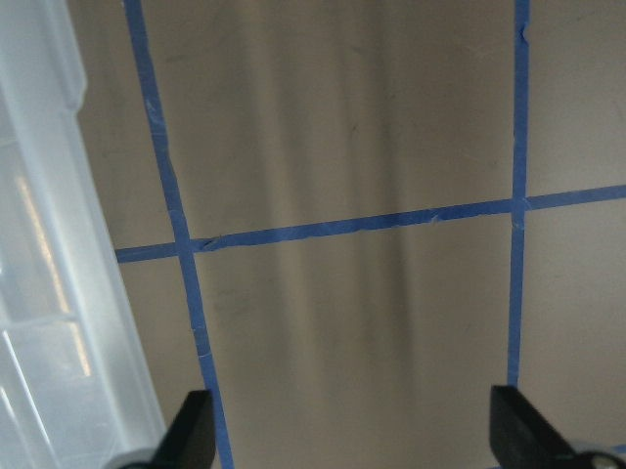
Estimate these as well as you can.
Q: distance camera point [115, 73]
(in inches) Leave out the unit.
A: 10.8
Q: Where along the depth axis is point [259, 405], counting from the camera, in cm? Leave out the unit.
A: 35.5
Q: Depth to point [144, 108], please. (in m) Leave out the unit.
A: 0.283
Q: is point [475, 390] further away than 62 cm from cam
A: no
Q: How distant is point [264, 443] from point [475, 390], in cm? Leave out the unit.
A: 17.7
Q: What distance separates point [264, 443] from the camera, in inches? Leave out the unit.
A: 14.4
